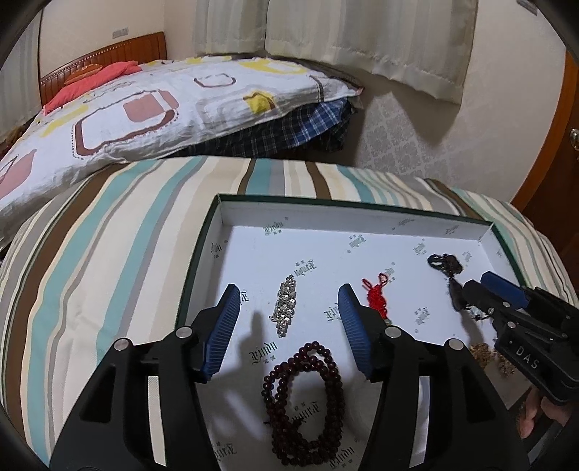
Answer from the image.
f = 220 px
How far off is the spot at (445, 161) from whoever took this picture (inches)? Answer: 25.1 in
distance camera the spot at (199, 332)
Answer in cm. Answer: 7.7 cm
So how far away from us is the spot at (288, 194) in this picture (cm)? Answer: 22.6 cm
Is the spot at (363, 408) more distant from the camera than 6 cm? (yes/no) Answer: yes
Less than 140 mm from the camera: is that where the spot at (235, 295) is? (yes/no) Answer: yes
